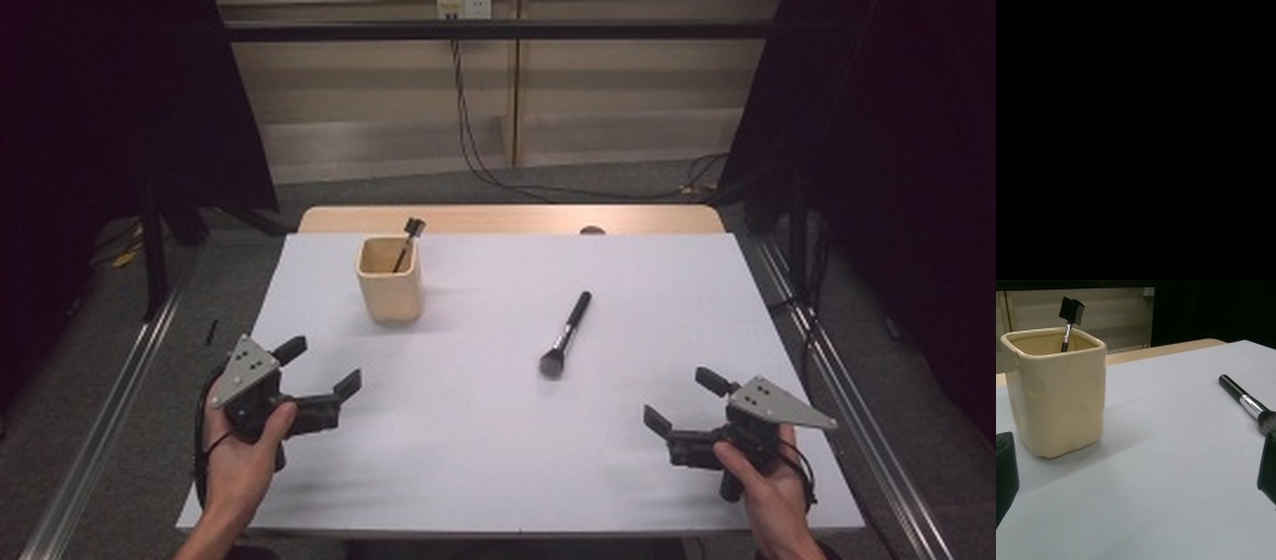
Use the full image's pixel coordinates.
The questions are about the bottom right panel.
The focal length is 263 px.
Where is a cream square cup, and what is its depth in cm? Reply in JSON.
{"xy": [1055, 391], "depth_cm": 22.2}
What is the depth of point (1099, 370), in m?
0.239
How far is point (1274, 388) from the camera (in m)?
0.444
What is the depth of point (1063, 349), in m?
0.273
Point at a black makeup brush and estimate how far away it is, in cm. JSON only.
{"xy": [1252, 404], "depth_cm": 35.6}
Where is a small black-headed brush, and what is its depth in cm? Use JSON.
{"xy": [1070, 318], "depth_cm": 27.5}
